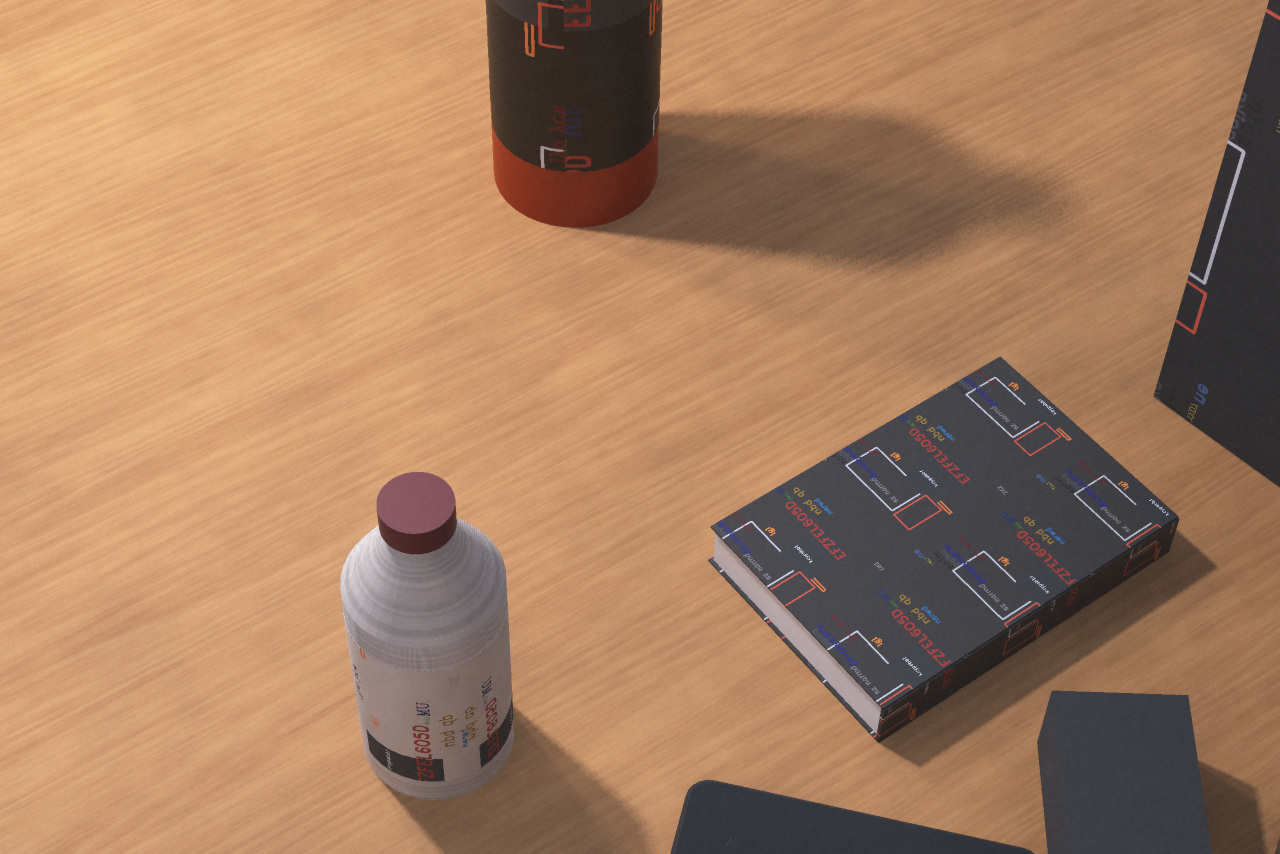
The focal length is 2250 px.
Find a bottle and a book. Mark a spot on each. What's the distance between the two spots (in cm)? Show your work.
Bottle: pixel (429, 643), depth ≈ 87.2 cm
Book: pixel (940, 545), depth ≈ 101.8 cm
Offset in the image plane ≈ 22.0 cm
Depth offset = 101.8 - 87.2 = 14.6 cm
Total distance = √(offset in the image plane² + depth offset²) = √(22.0² + 14.6²) = 26.4 cm
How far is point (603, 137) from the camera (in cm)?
113.6
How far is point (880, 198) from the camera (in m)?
1.200
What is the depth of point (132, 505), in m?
1.059
